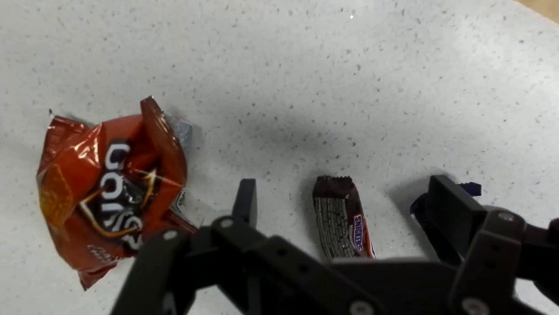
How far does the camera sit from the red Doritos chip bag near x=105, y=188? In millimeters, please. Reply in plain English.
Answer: The distance between the camera and the red Doritos chip bag near x=105, y=188 comes out to 170 mm.
